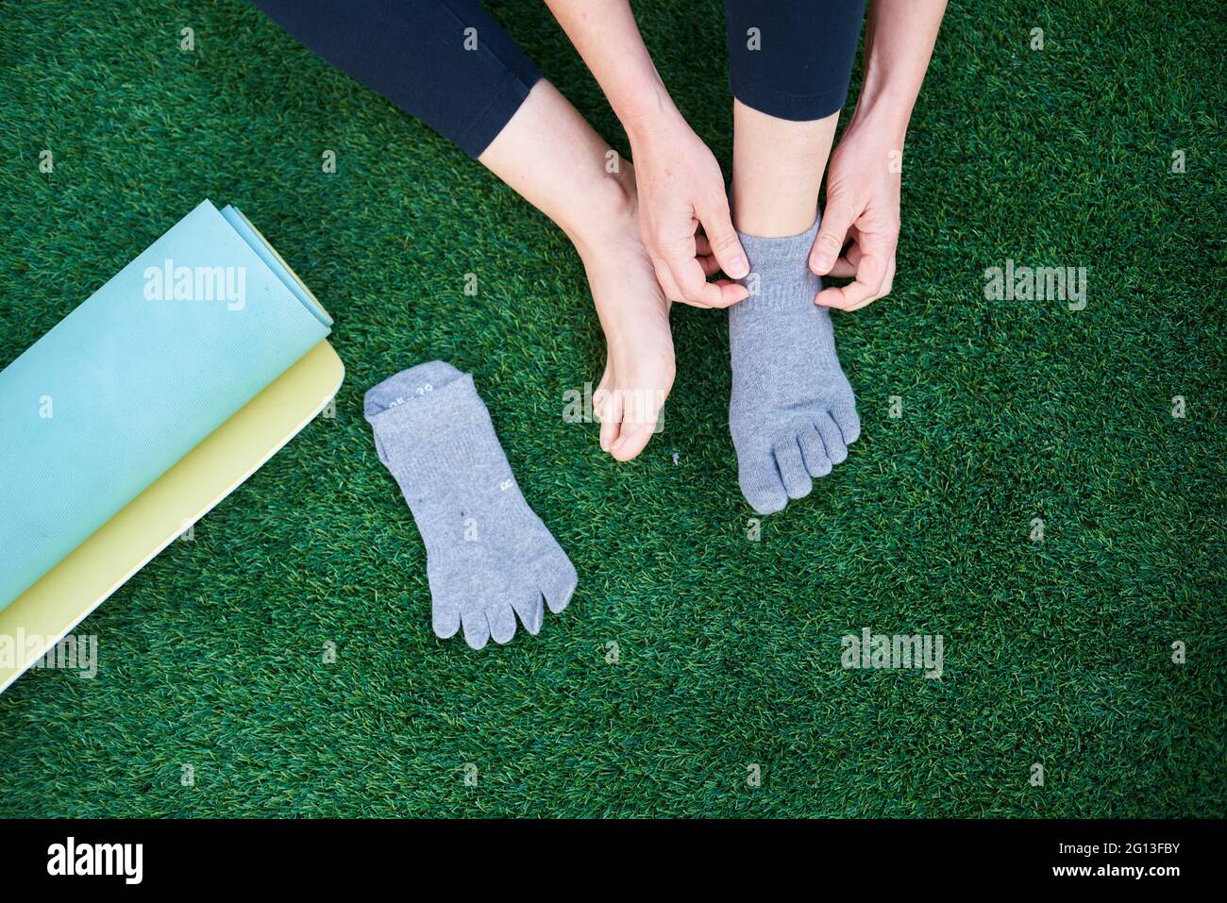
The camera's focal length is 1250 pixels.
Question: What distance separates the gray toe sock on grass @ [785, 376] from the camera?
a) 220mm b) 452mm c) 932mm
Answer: c) 932mm

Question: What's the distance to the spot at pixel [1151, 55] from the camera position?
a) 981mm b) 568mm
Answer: a) 981mm

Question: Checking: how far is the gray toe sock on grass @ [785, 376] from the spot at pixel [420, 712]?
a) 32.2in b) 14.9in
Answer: b) 14.9in

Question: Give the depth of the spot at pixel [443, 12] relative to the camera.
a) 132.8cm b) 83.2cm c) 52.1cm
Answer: b) 83.2cm

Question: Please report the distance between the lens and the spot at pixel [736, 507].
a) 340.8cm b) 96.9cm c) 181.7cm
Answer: b) 96.9cm

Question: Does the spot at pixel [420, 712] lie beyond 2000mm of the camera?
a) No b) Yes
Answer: a) No

